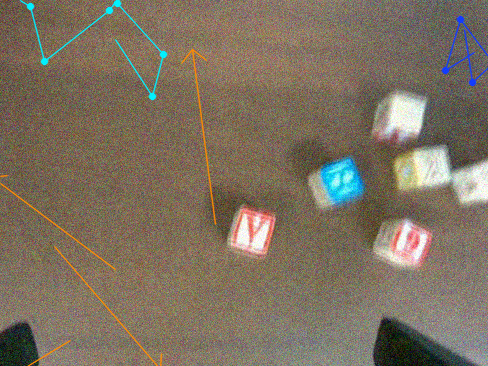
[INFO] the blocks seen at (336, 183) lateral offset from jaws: Right: 4.2 inches.
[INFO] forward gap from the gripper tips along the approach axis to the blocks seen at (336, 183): 8.6 inches.
